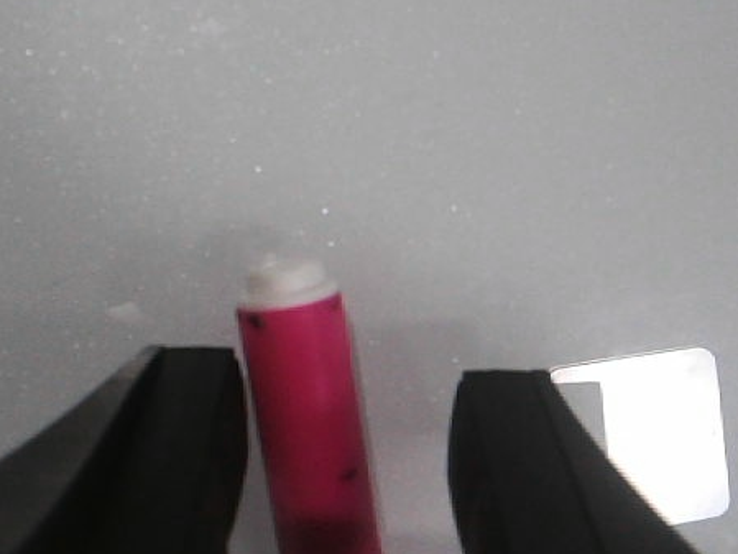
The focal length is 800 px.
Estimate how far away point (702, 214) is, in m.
0.130
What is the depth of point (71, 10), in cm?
12.0
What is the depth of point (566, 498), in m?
0.086
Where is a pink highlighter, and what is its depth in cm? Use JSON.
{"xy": [308, 456], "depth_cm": 11.0}
